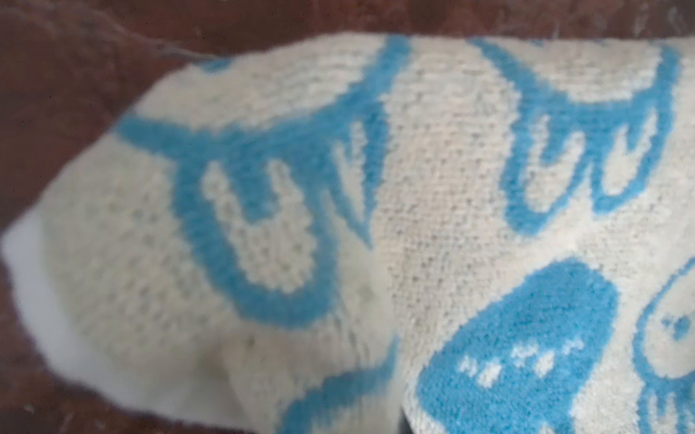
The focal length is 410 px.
In the real scene, the spot at x=424, y=329 and the spot at x=6, y=287 are separated by 0.078 meters, point to point.
The range from the camera to the spot at x=26, y=416 is 0.082 meters.
Seen from the camera, the spot at x=7, y=319 lies at a depth of 0.075 meters.
The distance from the camera to the spot at x=595, y=186 is 0.085 meters.
